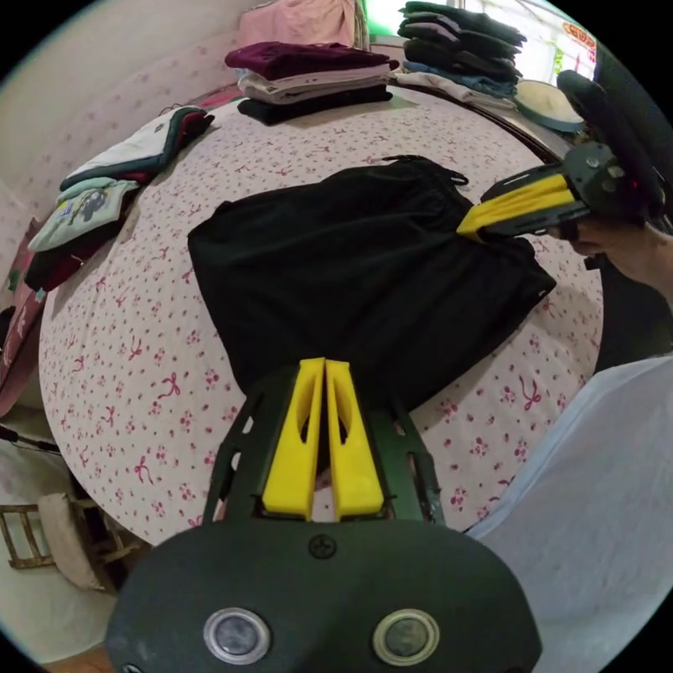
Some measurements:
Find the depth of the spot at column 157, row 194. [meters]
~0.411 m
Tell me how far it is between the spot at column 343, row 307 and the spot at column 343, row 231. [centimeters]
~9.3 cm
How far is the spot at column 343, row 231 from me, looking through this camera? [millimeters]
~256 mm
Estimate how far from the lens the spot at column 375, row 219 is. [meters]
~0.265 m
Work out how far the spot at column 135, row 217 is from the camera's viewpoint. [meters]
~0.380 m
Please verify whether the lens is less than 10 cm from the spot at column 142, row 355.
No
